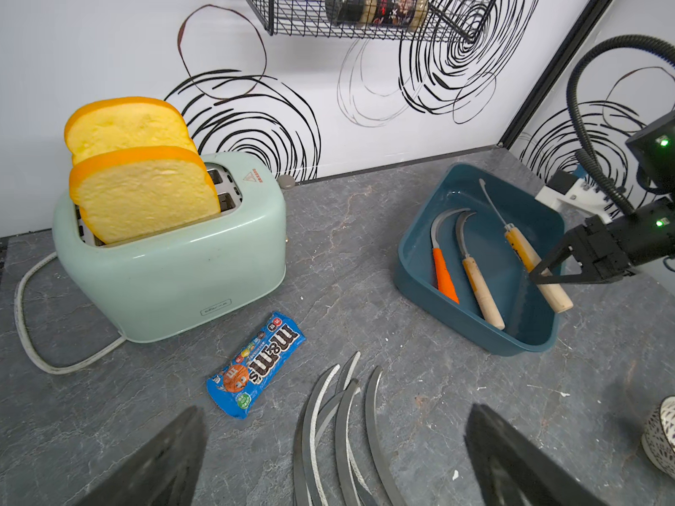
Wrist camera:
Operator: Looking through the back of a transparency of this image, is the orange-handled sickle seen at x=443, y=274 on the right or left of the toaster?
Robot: Left.
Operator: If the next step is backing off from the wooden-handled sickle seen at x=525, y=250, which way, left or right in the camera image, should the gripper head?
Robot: Left.
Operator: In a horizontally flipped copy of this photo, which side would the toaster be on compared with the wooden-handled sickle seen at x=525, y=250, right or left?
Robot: Right.
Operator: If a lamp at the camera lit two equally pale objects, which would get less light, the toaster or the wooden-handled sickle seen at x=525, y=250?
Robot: The wooden-handled sickle.
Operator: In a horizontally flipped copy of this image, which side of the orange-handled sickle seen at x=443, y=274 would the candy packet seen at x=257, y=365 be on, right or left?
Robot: Right.
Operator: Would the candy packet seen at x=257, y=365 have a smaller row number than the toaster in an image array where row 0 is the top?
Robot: No.
